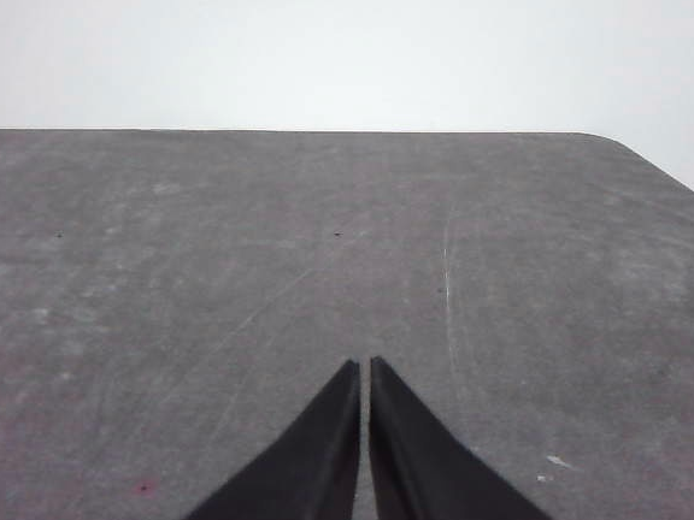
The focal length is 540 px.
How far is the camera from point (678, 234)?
0.48 m

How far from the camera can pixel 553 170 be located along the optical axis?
2.000 ft

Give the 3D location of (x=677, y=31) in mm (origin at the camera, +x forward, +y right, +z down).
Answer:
(655, 407, -281)

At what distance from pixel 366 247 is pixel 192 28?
0.39 meters

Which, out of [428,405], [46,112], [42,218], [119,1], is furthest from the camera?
[46,112]

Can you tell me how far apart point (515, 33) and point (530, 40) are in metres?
0.02

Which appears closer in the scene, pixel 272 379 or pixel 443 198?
pixel 272 379

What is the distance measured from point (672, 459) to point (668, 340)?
0.10 meters

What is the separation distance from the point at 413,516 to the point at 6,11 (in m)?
0.76

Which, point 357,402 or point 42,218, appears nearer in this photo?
point 357,402

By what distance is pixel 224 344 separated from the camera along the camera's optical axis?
13.26 inches

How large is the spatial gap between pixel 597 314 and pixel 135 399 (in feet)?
0.97

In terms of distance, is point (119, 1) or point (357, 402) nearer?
point (357, 402)

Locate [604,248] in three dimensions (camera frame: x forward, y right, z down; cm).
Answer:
(45.2, 21.6, -1.0)

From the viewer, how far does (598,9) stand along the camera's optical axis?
642 millimetres

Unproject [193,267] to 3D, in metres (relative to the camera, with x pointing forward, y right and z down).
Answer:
(0.414, -0.115, 0.006)

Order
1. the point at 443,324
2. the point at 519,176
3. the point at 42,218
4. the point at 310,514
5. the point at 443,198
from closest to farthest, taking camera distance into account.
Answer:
the point at 310,514, the point at 443,324, the point at 42,218, the point at 443,198, the point at 519,176

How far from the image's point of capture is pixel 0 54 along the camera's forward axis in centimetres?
65.8

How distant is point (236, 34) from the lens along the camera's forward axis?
2.136ft

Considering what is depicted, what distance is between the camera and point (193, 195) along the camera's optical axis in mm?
528

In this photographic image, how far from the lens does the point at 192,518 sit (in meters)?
0.07

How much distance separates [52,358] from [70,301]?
0.193ft

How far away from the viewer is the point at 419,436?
0.09m
